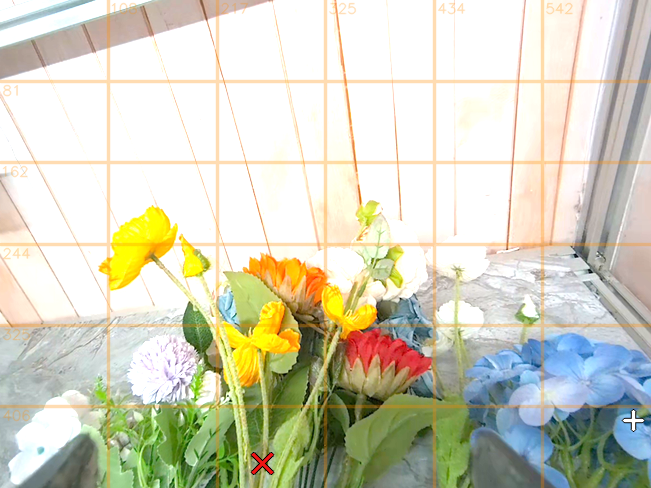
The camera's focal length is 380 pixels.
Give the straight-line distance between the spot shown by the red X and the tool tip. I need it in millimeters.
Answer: 191 mm
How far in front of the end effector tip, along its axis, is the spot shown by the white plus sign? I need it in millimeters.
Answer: 76 mm
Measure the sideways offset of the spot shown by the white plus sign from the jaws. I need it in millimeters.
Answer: right by 192 mm
